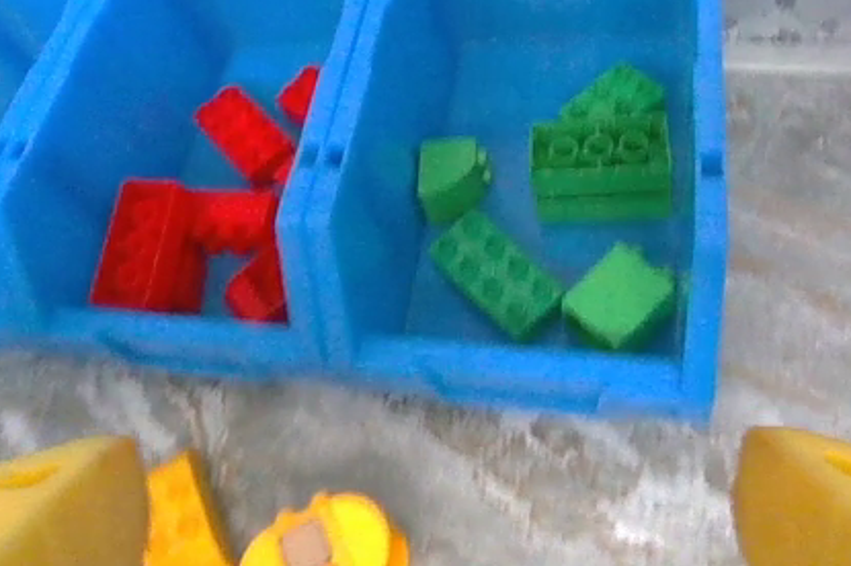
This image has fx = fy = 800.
- If the photo is trimmed a little at a time from the bottom, which of the green lego located at column 474, row 251 or the orange-yellow brick located at column 187, row 562 gets cut off first?
A: the orange-yellow brick
B: the green lego
- A
- If the wrist rolled 180 degrees so the camera is upside down, would the orange-yellow brick located at column 187, row 562 show up to the left or right of the green lego located at column 474, row 251?
A: left
B: right
- B
- For a vector drawn from the orange-yellow brick located at column 187, row 562 to the green brick located at column 452, row 163 in image coordinates, does its horizontal component point right or left?
A: left
B: right
- B
- After a quarter turn clockwise of the image, which of the green lego located at column 474, row 251 or the green brick located at column 452, row 163 lies closer to the left edge?
A: the green lego
B: the green brick
- A
